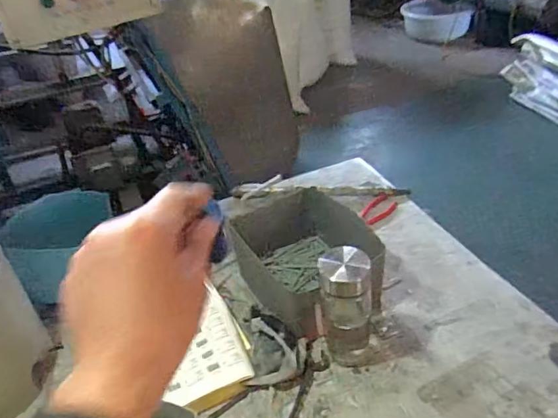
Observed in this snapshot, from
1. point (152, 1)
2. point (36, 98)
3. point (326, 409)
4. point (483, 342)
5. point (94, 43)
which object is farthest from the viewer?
point (36, 98)

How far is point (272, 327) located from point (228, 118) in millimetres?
1230

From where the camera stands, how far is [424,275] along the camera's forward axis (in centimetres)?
88.0

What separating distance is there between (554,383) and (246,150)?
140.3 cm

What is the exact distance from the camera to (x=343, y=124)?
2686 millimetres

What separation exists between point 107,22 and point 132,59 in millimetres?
621

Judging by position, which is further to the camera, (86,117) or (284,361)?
(86,117)

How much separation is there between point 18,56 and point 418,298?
198.2 cm

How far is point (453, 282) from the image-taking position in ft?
2.793

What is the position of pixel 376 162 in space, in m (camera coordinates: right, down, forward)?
(0.555, -0.268, 2.859)

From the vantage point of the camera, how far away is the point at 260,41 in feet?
5.940

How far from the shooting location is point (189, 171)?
189.6 cm

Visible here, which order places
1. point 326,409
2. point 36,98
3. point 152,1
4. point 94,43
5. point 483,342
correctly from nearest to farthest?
point 326,409
point 483,342
point 152,1
point 94,43
point 36,98

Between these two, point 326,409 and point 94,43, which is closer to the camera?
point 326,409

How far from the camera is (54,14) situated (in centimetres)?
132.5

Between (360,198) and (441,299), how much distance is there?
321mm

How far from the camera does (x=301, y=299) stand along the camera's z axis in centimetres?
73.3

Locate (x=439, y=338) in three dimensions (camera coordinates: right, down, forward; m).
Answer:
(0.247, 0.201, 0.764)

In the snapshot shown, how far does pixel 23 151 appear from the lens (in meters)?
2.248

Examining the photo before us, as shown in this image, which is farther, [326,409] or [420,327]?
[420,327]

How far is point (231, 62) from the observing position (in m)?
1.796

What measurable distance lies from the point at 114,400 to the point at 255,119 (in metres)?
1.725

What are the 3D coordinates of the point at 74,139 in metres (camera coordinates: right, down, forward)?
(-0.943, -0.318, 2.280)
